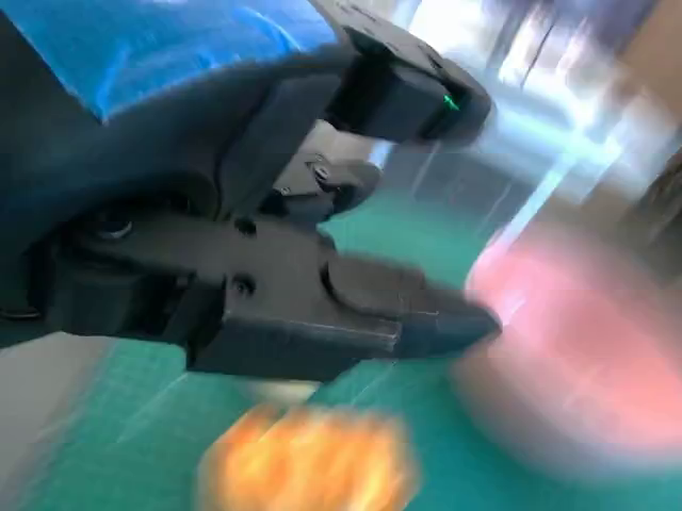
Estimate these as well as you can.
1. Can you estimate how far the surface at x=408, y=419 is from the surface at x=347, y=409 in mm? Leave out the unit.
45
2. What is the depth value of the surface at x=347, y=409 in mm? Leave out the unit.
288
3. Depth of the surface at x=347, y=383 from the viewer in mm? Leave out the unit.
303
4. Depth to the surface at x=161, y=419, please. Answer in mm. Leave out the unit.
249
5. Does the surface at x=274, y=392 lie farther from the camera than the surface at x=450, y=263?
No
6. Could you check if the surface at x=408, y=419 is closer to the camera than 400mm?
Yes
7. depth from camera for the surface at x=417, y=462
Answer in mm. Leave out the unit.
275
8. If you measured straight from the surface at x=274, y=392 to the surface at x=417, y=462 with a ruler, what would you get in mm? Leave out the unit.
105
